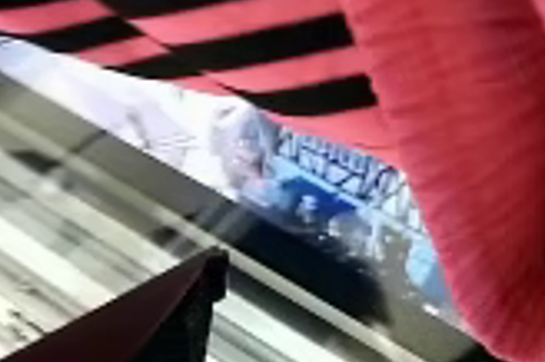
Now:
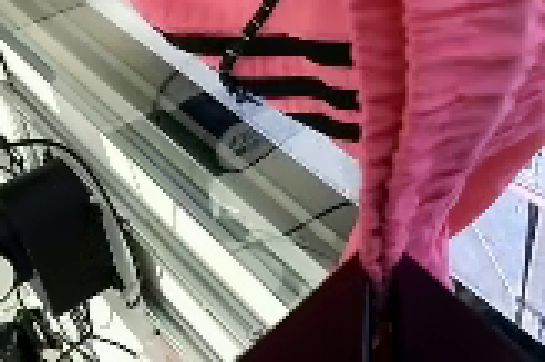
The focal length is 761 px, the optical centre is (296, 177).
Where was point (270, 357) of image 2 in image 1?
on the gripper
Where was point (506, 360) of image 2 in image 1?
on the gripper
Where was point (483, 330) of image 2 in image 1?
on the gripper
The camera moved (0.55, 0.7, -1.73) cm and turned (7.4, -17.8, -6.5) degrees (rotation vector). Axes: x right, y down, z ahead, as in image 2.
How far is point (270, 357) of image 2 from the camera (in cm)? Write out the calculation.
Match in image 1: it moves with the camera, so can't triangulate
Estimated depth ~ 11.3 cm
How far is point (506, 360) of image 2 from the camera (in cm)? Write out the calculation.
Match in image 1: it moves with the camera, so can't triangulate
Estimated depth ~ 11.3 cm
